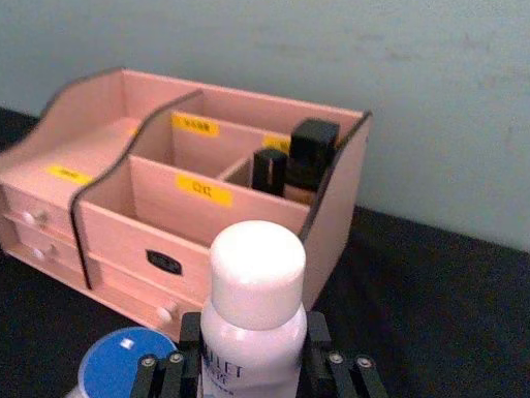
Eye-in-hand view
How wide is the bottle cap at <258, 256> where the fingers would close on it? 3.0 centimetres.
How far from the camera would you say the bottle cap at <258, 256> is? 13.4 centimetres.
